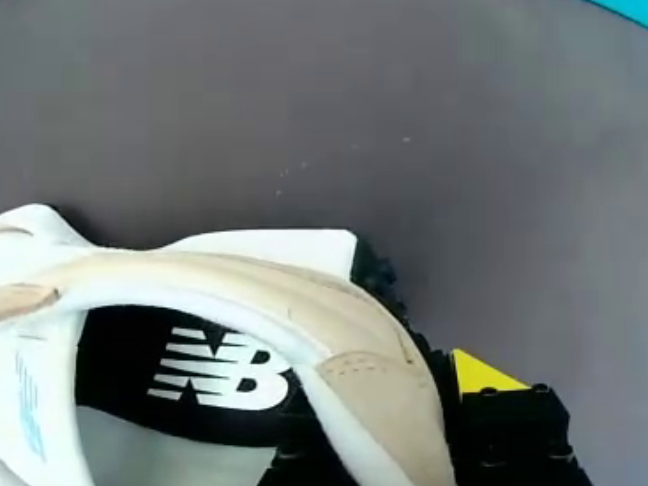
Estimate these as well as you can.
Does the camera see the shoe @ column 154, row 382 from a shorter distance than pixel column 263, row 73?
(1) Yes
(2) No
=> 1
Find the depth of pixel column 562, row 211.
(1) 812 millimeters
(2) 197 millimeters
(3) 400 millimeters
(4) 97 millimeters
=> 2
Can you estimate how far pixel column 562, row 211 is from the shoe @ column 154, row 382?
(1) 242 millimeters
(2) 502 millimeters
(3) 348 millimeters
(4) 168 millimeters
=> 1
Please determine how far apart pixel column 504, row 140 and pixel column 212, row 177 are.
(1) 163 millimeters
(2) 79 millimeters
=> 1
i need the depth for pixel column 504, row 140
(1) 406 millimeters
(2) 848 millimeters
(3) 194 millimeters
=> 3
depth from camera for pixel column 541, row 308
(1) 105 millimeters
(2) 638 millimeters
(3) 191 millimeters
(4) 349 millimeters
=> 3
